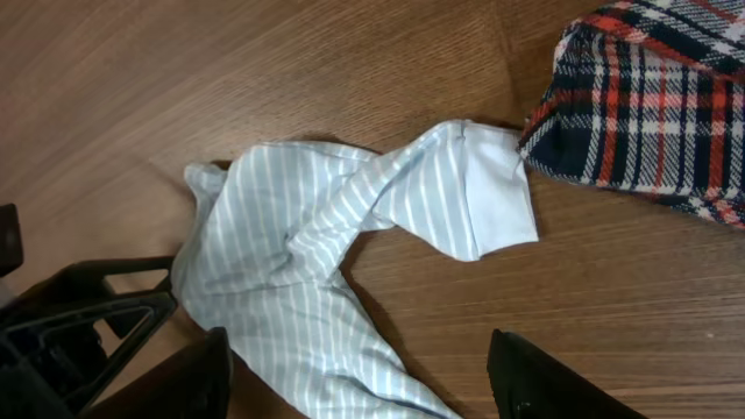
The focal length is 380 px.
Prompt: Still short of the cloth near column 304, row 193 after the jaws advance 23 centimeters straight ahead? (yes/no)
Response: no

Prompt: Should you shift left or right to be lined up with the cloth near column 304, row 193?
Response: left

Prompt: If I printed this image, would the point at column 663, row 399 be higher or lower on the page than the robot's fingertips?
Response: lower

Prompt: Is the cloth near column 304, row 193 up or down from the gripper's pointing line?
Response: down

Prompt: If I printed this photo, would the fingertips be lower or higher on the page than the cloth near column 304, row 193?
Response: lower

